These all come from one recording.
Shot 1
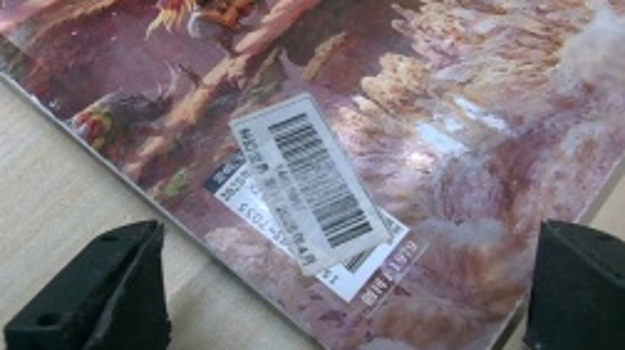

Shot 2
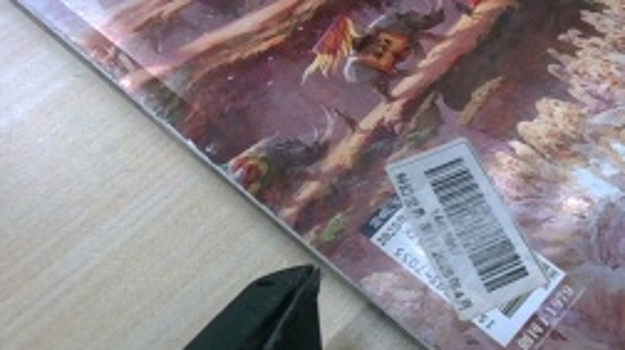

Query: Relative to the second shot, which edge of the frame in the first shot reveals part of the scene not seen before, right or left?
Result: right
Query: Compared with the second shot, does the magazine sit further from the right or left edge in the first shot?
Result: right
